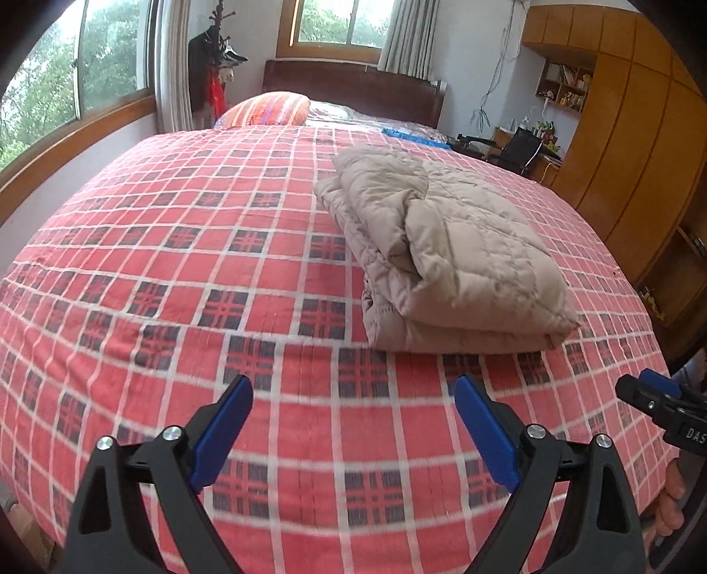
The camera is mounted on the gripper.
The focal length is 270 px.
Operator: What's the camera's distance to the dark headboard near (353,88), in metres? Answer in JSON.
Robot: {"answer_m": 1.929}
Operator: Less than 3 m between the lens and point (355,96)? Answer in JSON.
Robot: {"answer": true}
